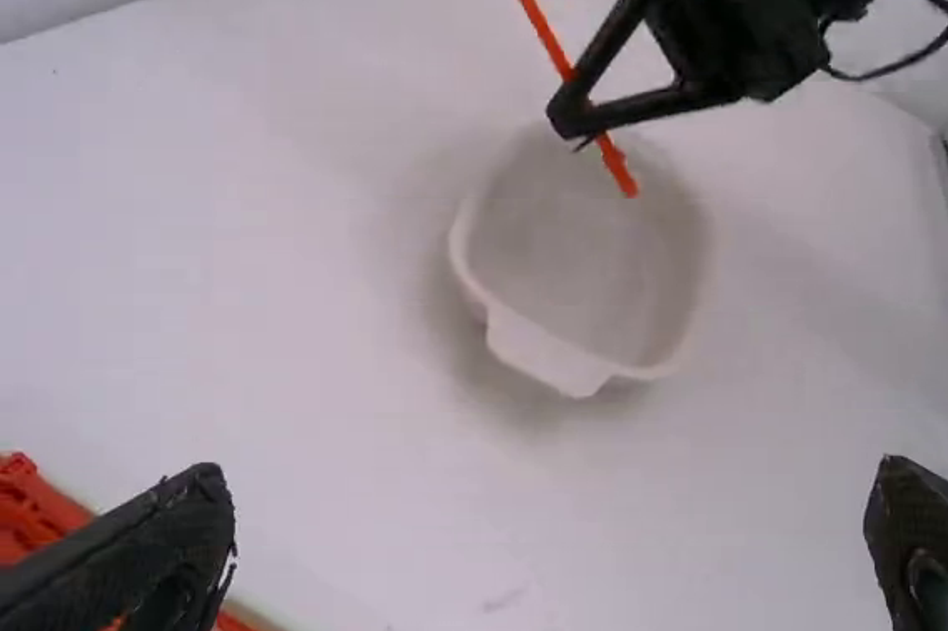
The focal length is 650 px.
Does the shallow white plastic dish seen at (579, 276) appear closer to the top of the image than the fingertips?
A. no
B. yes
B. yes
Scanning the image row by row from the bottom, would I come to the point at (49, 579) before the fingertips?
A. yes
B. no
A. yes
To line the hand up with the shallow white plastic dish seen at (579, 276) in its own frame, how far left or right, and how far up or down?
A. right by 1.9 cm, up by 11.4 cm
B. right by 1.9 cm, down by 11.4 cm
B. right by 1.9 cm, down by 11.4 cm
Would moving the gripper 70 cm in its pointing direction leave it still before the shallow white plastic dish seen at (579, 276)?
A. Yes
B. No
B. No
